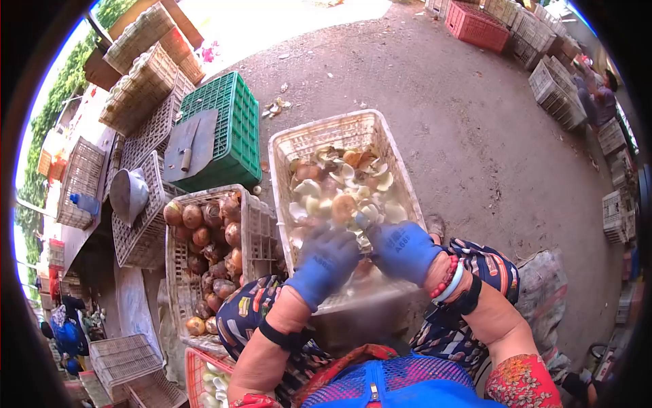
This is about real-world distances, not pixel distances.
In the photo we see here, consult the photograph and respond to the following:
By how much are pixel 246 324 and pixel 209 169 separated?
1.864ft

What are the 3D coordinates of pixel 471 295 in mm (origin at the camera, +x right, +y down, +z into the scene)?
(206, 116, 246)

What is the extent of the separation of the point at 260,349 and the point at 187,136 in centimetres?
79.8

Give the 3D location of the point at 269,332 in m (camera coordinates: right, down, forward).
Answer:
(-0.097, 0.175, 0.277)

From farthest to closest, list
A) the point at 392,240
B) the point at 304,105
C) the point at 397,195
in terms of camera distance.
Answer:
the point at 304,105, the point at 397,195, the point at 392,240

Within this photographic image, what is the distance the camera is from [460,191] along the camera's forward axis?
2.589 feet

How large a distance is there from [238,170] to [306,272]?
58.7 cm

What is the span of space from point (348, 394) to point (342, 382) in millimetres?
37

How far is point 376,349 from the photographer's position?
1.190 feet

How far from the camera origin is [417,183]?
0.819 m

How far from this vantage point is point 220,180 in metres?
0.736

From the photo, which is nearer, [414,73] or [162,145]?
[162,145]

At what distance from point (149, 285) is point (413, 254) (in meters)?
1.408

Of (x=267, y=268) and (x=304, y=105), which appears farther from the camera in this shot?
(x=304, y=105)

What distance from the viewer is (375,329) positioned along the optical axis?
0.685 m

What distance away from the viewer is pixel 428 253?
28.6cm

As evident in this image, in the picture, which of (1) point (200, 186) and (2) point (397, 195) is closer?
(2) point (397, 195)

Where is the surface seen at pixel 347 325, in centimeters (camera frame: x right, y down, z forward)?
(5.7, 41.5, 73.5)

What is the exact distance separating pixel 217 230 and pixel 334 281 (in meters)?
0.513

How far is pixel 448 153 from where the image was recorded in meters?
0.825

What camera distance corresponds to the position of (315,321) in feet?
2.591

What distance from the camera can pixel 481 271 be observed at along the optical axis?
31.9cm

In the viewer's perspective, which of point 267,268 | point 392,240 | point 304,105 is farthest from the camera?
point 304,105
